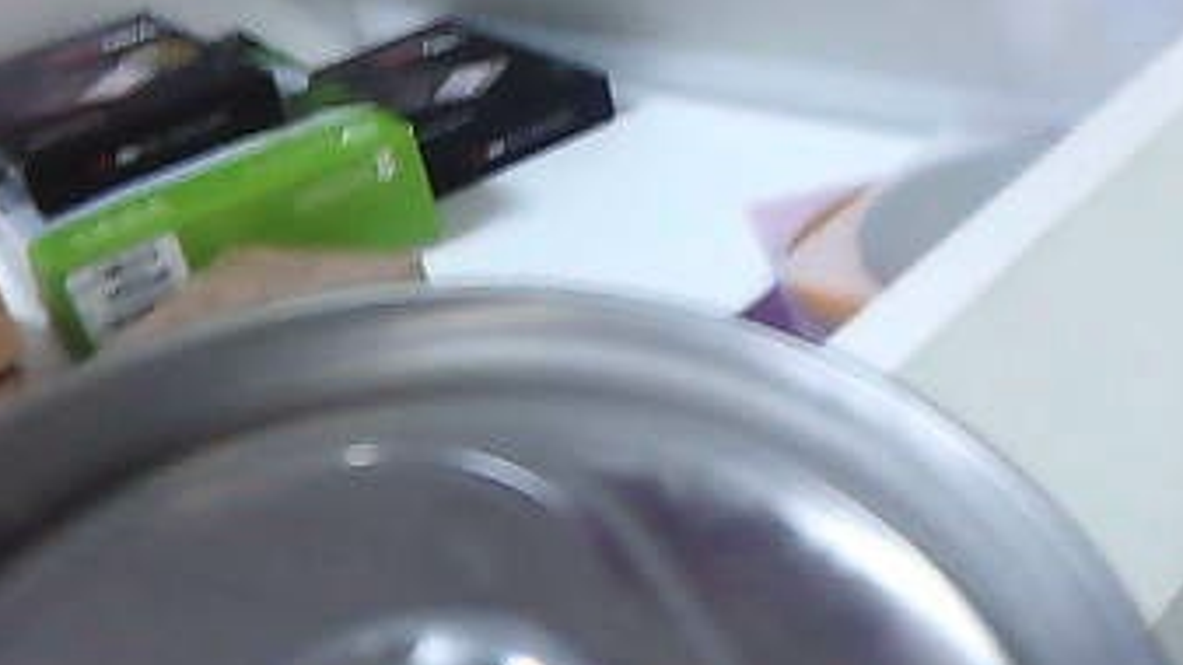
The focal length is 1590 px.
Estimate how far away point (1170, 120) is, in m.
0.359
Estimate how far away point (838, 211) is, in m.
0.556
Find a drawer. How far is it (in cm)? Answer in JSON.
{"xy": [1114, 323], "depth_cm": 36.2}
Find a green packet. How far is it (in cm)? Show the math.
Position in the image: (327, 183)
Edges: (37, 286), (419, 162)
Span in pixels = √((419 − 37)² + (286 − 162)²) = 402 px
Real span ≈ 14.2 cm
Distance = focal length × real span ÷ span in pixels = 1590 × 14.2 ÷ 402 = 56.2 cm
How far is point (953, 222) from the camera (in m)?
0.500
